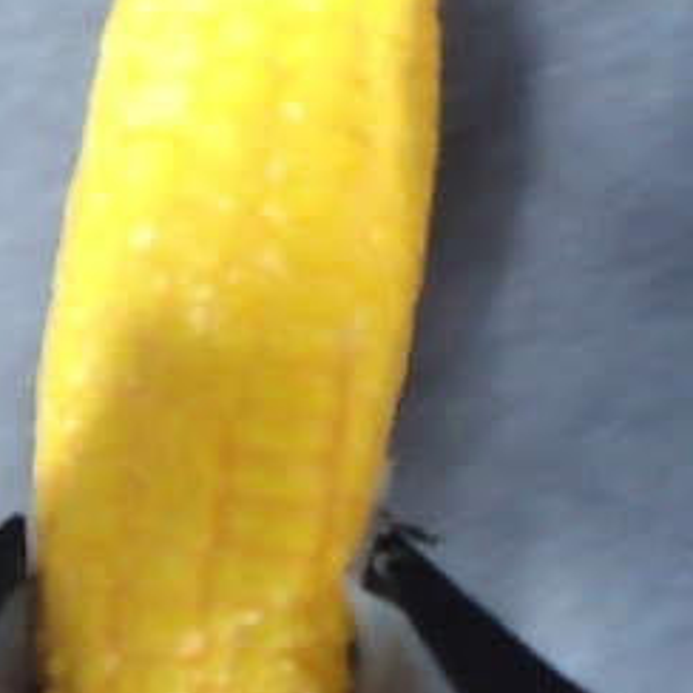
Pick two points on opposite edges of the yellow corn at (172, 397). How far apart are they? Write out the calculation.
Real span: about 3.1 cm
Opposite edges: (41, 385), (389, 418)
Apparent span = sqrt((389 - 41)^2 + (418 - 385)^2) = 350 px
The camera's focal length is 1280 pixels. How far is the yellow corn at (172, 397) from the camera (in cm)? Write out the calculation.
Distance from the camera = focal length * real span / apparent span = 1280 * 3.1 / 350 = 11.3 cm
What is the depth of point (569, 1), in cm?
13.5
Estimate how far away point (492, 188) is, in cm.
13.9
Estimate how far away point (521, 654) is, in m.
0.100
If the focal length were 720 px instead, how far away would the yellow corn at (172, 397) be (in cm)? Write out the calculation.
Distance from the camera = focal length * real span / apparent span = 720 * 3.1 / 350 = 6.4 cm
